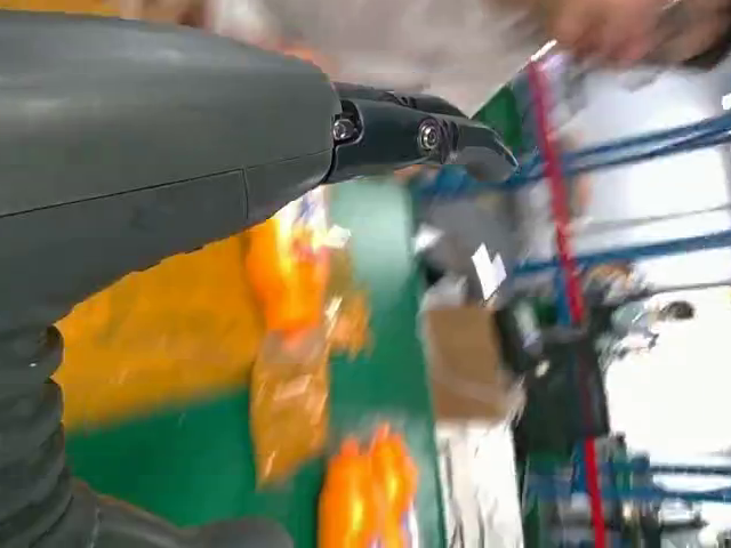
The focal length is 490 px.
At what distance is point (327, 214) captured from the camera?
61.0 cm

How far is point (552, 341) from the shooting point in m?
1.426

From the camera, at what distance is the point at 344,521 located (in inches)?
18.39

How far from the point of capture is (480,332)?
30.00 inches

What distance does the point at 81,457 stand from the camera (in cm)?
32.4

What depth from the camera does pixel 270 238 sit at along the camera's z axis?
460 mm

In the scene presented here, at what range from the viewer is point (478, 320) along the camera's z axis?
2.515ft
